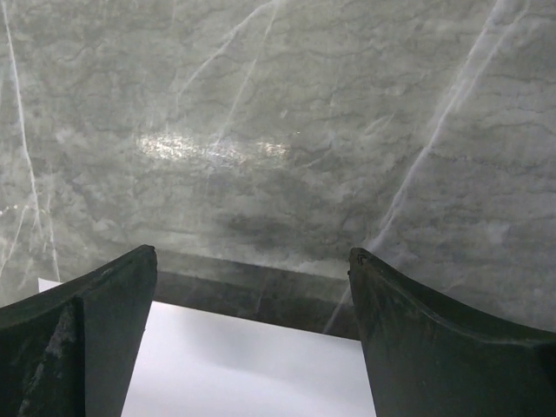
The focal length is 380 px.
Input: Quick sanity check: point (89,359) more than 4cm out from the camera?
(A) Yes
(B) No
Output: A
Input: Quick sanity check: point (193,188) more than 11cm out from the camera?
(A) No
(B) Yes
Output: B
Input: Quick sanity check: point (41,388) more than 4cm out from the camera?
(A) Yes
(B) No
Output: A
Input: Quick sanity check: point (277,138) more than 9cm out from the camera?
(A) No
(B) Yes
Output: B
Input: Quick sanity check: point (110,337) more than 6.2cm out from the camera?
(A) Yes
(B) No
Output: A
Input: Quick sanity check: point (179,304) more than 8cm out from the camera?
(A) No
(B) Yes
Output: B
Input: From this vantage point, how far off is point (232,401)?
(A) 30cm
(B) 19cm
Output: B
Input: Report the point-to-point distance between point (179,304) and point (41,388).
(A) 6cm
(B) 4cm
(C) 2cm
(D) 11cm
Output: D
